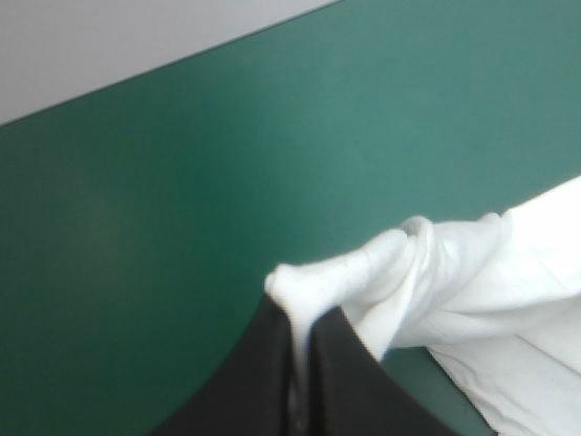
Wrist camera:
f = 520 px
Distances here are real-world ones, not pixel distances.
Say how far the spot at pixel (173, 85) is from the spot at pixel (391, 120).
Approximately 20.8 cm
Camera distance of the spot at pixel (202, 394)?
Approximately 7.8 cm
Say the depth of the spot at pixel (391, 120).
Approximately 43.5 cm
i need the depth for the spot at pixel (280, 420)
Approximately 7.7 cm
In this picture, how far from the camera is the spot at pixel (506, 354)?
Approximately 36.0 cm
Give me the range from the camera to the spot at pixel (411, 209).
Approximately 40.7 cm
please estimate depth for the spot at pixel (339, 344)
Approximately 9.2 cm
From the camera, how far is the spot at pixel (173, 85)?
Approximately 48.8 cm
